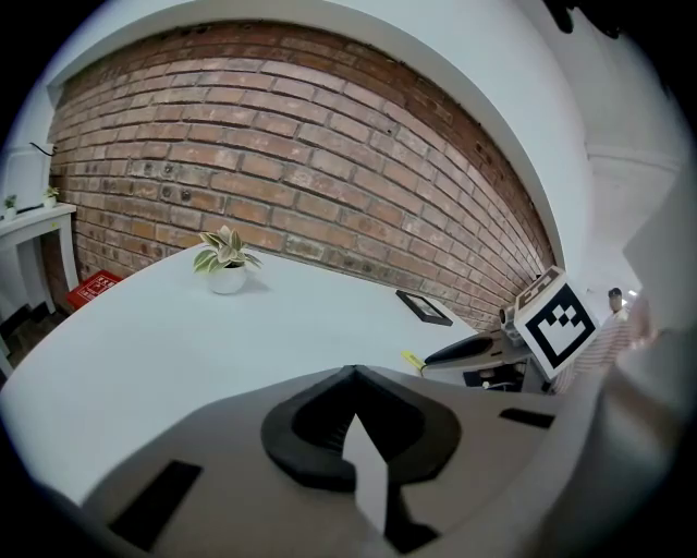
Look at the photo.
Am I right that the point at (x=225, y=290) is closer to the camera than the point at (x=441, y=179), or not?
Yes.
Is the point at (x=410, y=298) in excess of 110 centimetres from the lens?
No.
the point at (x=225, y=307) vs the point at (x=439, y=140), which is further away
The point at (x=439, y=140).
